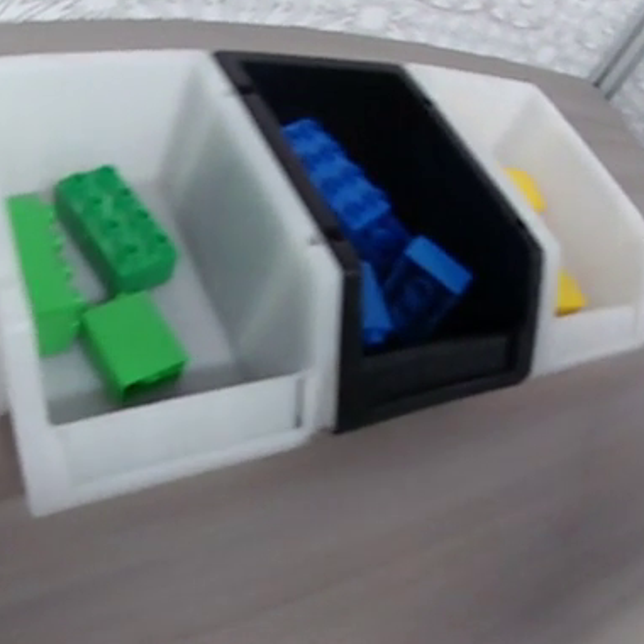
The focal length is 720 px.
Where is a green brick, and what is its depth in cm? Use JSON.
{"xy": [133, 255], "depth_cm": 29.4}
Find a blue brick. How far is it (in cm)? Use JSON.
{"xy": [429, 283], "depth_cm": 31.9}
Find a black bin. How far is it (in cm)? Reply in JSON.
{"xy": [371, 107], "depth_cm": 36.2}
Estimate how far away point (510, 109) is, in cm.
41.1
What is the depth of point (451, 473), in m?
0.324
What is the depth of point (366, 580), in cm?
28.3
